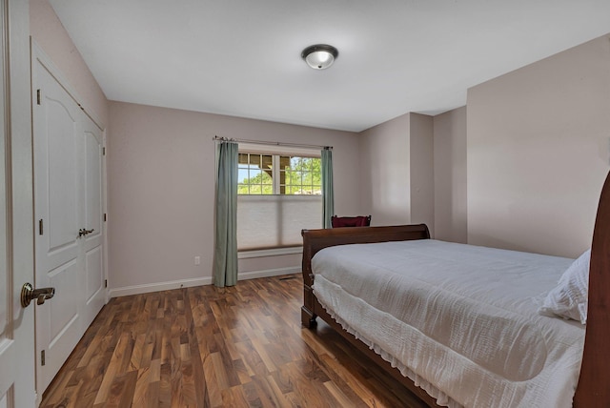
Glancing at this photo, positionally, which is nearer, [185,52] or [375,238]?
[185,52]

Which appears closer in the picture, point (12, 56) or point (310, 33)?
point (12, 56)

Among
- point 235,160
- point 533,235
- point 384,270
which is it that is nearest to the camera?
point 384,270

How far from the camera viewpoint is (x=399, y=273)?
1.76 metres

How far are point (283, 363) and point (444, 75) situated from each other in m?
3.14

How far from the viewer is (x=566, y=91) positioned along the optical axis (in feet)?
8.00

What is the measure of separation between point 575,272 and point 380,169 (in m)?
3.70

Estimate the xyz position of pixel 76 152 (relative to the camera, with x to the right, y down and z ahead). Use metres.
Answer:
(-1.93, -0.44, 2.35)

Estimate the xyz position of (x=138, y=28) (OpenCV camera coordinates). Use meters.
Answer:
(-1.26, -1.33, 2.10)

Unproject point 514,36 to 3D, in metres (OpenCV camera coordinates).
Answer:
(1.68, -1.35, 2.23)

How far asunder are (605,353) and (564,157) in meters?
2.27

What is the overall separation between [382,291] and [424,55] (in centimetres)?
215

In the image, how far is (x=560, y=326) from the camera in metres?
1.01

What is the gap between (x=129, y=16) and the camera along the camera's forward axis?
6.47 ft

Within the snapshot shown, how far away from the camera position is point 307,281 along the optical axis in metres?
2.67

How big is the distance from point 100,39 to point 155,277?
2776mm

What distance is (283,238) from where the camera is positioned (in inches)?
181

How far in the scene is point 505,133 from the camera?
9.51 ft

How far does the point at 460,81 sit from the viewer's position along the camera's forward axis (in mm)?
3068

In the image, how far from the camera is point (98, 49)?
7.80ft

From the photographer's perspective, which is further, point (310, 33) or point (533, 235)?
point (533, 235)

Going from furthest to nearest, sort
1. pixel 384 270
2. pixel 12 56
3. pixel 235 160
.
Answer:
pixel 235 160 → pixel 384 270 → pixel 12 56

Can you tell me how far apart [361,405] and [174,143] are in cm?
368
